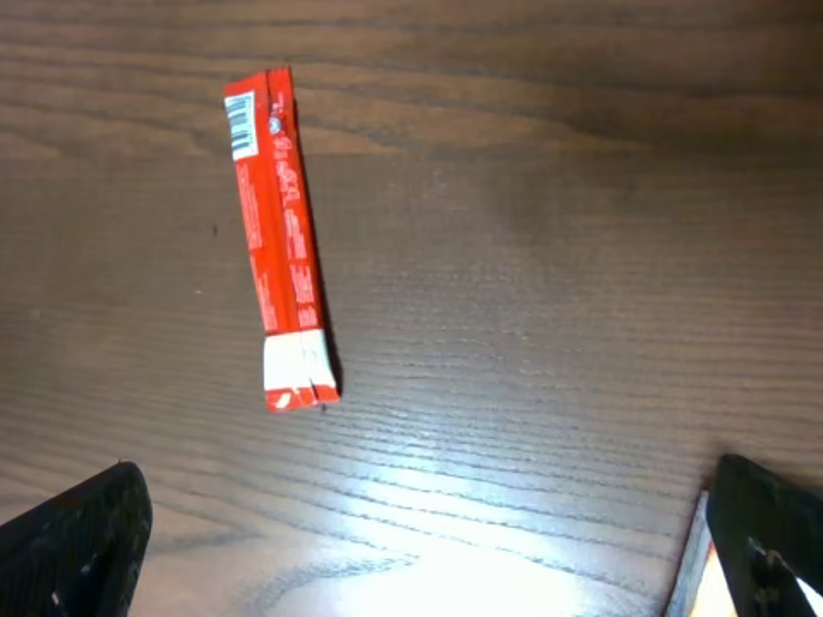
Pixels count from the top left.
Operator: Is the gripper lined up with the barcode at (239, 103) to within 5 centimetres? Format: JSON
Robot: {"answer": false}
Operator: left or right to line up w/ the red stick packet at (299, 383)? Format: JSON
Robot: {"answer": "left"}
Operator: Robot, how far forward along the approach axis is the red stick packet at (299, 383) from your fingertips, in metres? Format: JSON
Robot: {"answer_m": 0.144}
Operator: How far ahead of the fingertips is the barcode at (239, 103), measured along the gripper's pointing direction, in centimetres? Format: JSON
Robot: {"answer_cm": 20.4}
